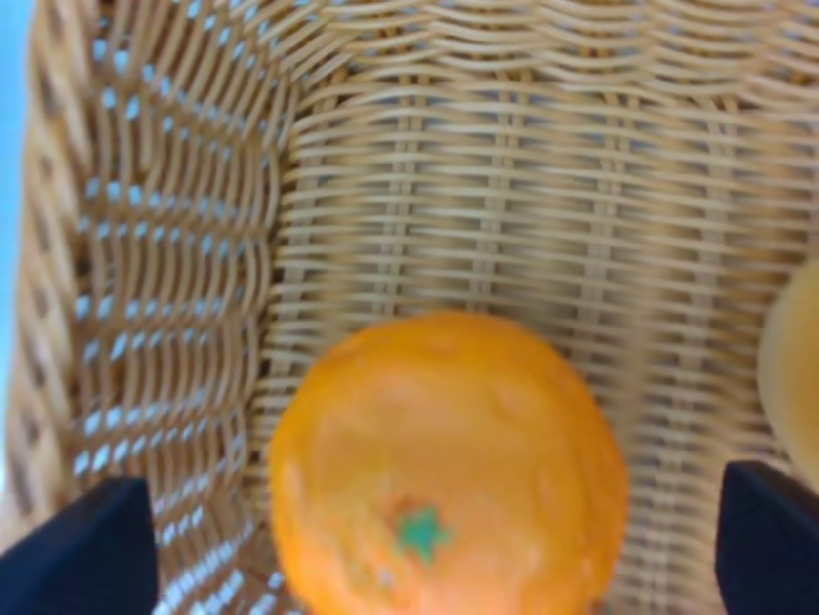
the orange at (448,468) along-axis offset from the jaw tips (inches): 0.6
lateral move to align with the orange at (448,468) (inches; use signs: + is right): 0.1
